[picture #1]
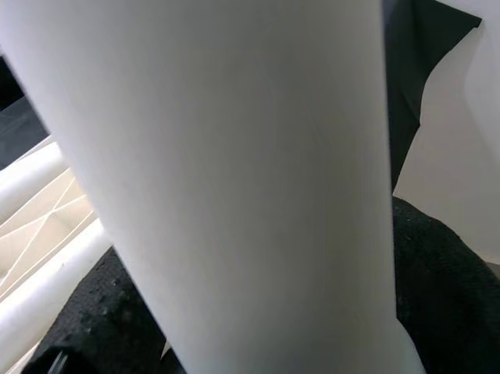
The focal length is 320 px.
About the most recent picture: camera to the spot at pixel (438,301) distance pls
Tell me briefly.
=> About 0.062 m.
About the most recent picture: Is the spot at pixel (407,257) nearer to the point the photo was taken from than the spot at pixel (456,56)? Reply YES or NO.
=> YES
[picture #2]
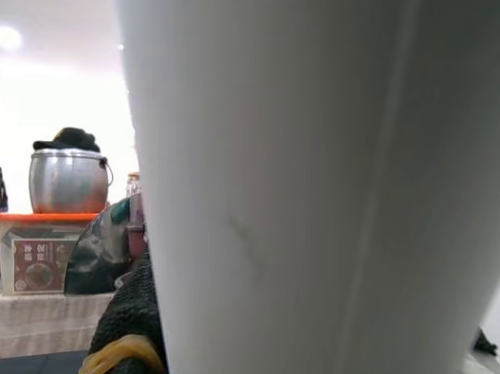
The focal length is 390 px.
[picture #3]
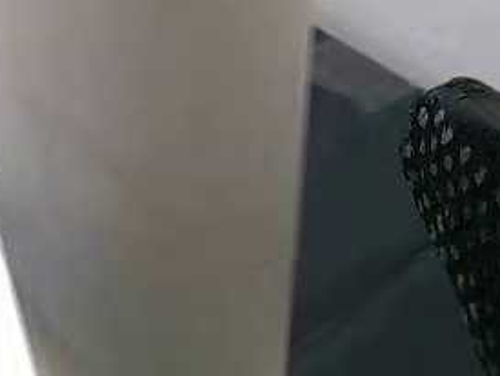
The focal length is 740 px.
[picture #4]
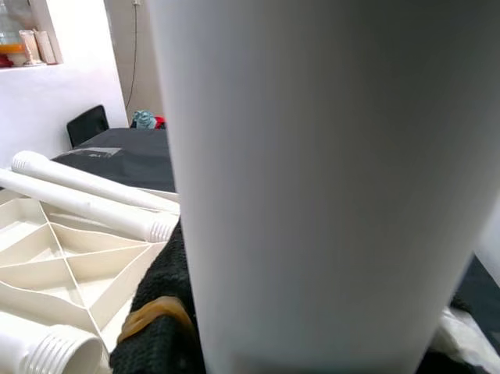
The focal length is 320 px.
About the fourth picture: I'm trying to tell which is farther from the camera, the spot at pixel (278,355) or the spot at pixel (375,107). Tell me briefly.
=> The spot at pixel (278,355) is the farther one.
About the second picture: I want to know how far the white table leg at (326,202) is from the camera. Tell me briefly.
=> 0.049 m or so.
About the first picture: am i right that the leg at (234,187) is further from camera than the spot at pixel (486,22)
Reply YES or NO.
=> NO
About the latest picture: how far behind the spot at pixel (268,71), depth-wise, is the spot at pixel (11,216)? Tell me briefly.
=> by 0.416 m
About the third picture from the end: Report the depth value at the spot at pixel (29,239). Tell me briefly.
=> Around 0.979 m.
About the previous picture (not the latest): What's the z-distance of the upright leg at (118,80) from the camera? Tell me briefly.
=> Close to 0.062 m.
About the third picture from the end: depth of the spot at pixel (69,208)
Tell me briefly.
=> Maybe 1.023 m.
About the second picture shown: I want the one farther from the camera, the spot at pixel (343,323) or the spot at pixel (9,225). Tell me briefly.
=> The spot at pixel (9,225) is farther.
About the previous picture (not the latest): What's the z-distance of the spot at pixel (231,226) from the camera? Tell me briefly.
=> I'd estimate 0.076 m.
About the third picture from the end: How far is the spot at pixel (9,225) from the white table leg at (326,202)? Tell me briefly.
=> My estimate is 1.134 m.
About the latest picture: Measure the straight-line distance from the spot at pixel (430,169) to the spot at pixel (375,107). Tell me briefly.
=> My estimate is 0.012 m.
